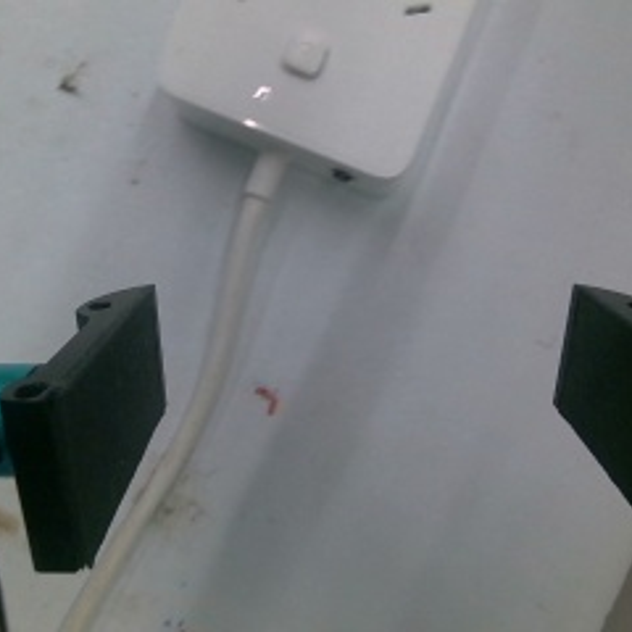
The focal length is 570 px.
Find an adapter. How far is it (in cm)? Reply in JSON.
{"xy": [317, 77], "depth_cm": 17.5}
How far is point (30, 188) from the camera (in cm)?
20.9
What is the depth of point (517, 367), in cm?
20.3
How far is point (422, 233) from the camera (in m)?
0.203
